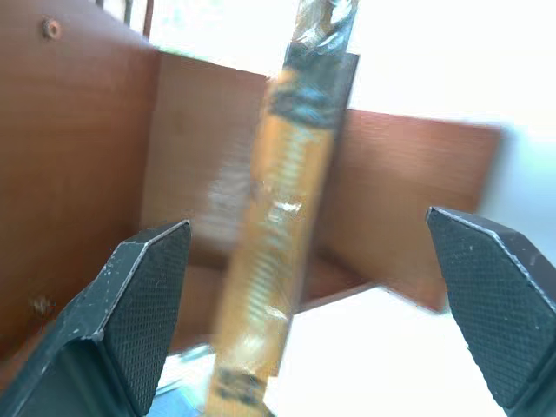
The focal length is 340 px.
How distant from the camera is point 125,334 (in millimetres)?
65

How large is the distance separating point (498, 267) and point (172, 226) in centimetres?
7.8

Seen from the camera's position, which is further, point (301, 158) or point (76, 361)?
point (301, 158)

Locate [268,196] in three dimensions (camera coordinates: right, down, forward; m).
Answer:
(-0.003, -0.004, 0.119)

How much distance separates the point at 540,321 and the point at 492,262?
1.6cm

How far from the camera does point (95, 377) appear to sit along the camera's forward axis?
6.1 centimetres

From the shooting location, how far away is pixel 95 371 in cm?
6.1

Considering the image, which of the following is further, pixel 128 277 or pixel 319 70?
pixel 319 70

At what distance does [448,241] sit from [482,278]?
0.017 metres

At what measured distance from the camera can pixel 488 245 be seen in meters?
0.076

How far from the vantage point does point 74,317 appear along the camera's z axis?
0.200ft

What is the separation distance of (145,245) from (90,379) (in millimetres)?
27

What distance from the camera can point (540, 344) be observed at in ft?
0.201

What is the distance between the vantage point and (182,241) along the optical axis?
9.6cm

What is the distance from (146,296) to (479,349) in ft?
0.254

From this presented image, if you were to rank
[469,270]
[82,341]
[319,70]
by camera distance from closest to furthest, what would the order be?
[82,341]
[469,270]
[319,70]

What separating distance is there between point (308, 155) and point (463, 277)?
59 millimetres

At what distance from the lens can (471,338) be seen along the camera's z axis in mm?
84

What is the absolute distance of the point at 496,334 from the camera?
7.3cm

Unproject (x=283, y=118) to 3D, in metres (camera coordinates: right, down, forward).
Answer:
(0.002, -0.031, 0.117)

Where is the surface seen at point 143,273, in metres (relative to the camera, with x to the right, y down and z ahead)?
(-0.028, 0.013, 0.072)

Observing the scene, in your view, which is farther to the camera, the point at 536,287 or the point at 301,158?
the point at 301,158

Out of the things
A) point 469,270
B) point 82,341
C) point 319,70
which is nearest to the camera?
point 82,341
